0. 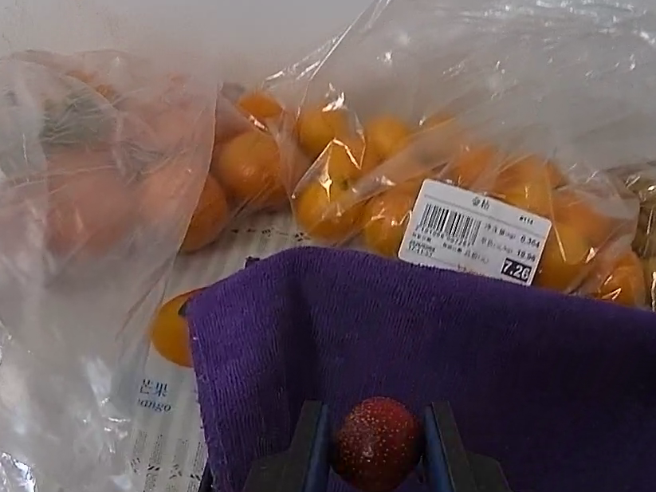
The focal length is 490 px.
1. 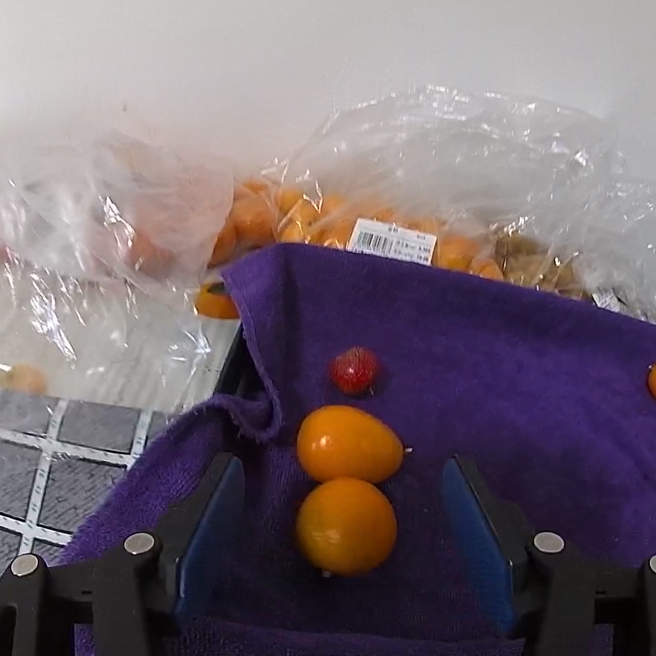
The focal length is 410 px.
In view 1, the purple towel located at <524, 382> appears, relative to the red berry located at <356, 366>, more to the right.
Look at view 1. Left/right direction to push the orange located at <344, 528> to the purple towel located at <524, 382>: right.
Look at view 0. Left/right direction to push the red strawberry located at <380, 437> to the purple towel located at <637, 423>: right.
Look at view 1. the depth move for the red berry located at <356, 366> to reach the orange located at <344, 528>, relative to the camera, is closer
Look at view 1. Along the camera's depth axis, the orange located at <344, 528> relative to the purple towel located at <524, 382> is closer.
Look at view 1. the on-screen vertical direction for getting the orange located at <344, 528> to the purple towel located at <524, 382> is up
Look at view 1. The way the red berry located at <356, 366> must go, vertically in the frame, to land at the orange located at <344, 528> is down.
